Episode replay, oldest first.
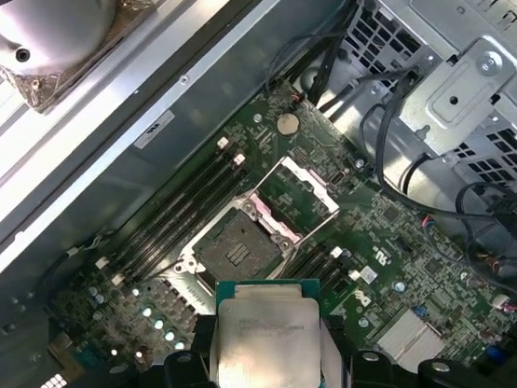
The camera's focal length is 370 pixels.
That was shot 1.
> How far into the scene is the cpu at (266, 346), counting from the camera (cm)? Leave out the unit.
15.5
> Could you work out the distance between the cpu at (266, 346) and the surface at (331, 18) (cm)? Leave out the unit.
29.6
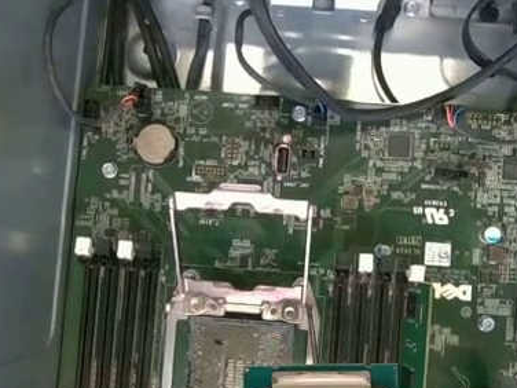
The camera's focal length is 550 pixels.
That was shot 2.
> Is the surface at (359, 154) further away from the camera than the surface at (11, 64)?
Yep.
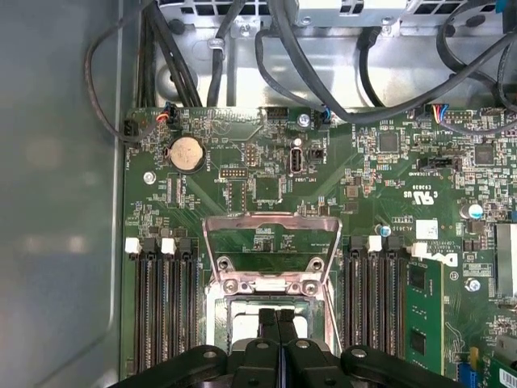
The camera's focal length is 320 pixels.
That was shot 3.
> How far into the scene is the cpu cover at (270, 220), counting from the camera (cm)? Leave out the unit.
18.7
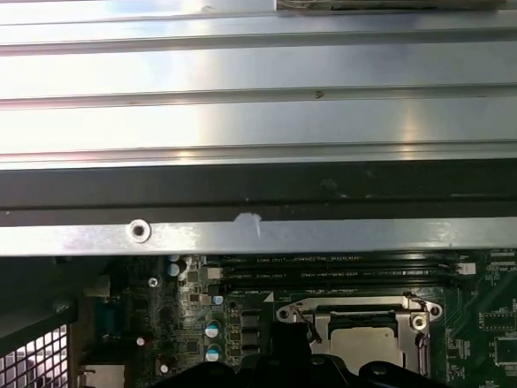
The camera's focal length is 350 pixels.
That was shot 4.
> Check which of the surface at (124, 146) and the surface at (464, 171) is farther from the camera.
surface at (124, 146)
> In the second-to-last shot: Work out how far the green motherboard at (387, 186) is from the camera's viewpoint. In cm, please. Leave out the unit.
19.4
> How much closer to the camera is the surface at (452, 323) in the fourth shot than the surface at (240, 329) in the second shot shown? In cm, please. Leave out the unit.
5.3
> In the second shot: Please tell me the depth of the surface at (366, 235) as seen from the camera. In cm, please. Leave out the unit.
27.0
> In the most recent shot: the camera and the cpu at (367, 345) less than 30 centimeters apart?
Yep.
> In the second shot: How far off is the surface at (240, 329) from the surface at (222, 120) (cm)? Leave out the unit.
10.6
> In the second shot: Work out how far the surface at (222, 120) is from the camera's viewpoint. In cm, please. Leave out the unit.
28.3
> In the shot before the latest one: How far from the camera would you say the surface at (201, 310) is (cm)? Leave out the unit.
19.1
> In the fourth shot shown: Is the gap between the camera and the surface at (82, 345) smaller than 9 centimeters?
Nope.
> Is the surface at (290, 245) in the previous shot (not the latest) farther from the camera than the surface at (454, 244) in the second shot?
Nope.
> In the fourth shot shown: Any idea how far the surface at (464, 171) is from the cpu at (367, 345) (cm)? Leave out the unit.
16.8
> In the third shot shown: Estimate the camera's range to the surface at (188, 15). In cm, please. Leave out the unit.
20.6
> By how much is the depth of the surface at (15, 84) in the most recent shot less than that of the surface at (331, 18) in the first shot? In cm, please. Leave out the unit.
8.1
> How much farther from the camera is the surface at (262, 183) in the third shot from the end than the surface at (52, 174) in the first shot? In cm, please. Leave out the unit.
9.5
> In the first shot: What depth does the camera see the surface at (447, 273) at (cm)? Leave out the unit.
33.1
